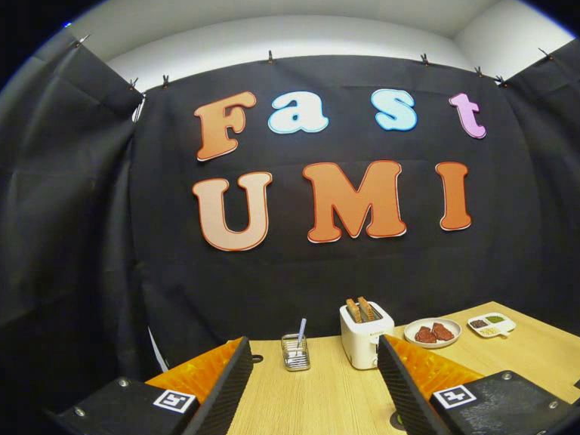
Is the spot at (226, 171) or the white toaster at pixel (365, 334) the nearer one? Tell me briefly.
Going with the white toaster at pixel (365, 334).
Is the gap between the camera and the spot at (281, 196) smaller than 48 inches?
yes
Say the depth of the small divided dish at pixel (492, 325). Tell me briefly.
The camera is 21 inches from the small divided dish at pixel (492, 325).
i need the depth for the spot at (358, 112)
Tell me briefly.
About 33 inches.
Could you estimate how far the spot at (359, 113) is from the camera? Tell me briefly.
It's roughly 33 inches from the lens.
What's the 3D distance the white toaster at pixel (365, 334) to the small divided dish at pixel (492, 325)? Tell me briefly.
It's about 20 inches.
